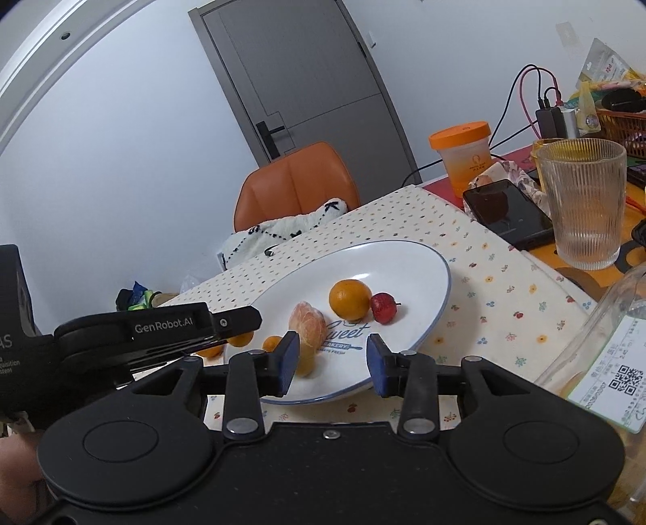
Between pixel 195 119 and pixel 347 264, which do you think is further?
pixel 195 119

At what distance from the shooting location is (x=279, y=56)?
1.426 m

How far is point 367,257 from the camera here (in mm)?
318

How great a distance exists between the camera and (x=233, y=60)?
1391mm

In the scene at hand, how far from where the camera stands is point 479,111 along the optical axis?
0.896 meters

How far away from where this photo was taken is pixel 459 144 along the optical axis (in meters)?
0.383

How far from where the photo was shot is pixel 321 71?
1.495m

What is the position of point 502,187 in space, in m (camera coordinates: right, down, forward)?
(0.233, -0.109, 0.353)

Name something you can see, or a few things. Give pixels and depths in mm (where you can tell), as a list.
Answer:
- black phone (508,213): 297 mm
- small brownish-yellow round fruit (305,363)
- stem (398,304): 252 mm
- tall ribbed clear glass (582,201)
- orange tangerine (350,300): 254 mm

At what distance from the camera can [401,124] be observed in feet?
5.414

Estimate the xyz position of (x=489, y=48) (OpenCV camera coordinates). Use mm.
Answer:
(480, -664, 641)

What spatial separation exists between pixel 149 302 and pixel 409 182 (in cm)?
183.6

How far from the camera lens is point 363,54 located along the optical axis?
1.475 meters

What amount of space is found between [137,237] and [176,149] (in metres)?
0.637

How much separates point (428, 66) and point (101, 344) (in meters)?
1.374

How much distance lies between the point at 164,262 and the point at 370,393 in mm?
1954

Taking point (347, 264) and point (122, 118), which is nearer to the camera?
point (347, 264)

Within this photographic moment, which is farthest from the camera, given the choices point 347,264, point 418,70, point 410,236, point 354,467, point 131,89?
point 131,89
